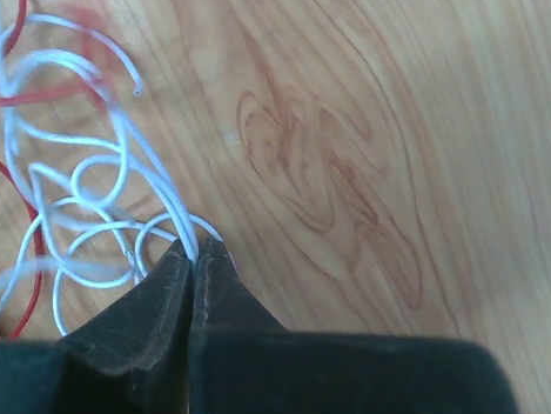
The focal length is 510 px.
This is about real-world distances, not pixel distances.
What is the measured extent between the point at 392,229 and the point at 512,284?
0.132ft

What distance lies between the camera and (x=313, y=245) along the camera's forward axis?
6.00 inches

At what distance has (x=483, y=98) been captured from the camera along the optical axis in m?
0.142

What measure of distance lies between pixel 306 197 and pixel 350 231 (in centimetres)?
1.7

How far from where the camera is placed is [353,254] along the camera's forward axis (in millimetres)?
154

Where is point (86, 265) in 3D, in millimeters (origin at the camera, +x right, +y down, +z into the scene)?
(-58, 18, 150)

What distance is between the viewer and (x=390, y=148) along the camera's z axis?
14.5cm

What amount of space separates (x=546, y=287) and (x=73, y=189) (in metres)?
0.143

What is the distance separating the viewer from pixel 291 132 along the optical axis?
0.465 feet

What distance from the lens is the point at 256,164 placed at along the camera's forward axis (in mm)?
144

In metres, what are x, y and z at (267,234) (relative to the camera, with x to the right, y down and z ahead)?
(-0.003, 0.008, 0.151)

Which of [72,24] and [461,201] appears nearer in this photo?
[72,24]

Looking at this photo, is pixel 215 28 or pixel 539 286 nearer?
pixel 215 28

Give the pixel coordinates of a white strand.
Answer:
(177, 225)

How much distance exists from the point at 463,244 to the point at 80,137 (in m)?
0.115

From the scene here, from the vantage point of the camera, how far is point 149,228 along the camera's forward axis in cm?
14.7

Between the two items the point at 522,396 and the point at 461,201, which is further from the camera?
the point at 522,396

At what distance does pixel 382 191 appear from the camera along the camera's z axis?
0.149 metres
